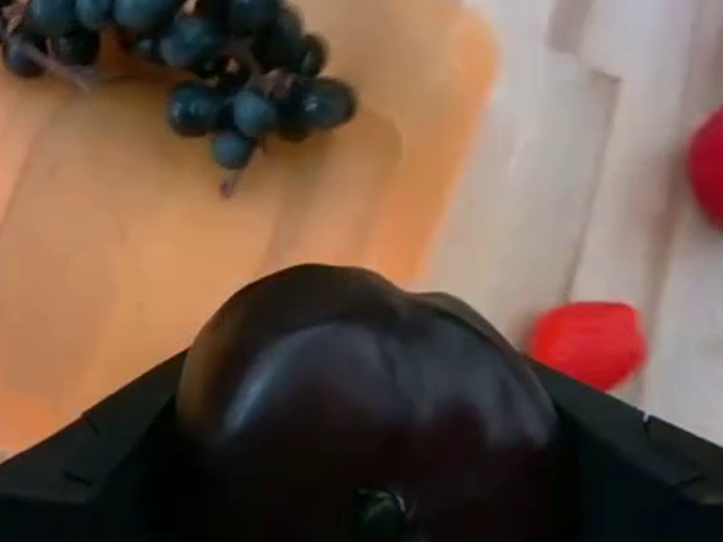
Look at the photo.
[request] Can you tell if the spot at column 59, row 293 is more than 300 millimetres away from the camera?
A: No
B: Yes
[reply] A
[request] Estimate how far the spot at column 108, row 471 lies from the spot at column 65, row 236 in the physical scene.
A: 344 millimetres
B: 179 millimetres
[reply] B
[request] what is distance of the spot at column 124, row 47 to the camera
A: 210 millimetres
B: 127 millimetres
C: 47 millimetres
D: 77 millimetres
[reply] A
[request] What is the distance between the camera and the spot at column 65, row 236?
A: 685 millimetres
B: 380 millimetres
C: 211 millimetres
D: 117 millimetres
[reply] C
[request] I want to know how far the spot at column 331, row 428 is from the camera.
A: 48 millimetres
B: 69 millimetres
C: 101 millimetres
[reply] B
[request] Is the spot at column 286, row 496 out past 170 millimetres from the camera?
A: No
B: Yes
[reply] A
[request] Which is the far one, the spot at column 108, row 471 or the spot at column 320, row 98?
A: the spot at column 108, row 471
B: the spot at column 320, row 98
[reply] B
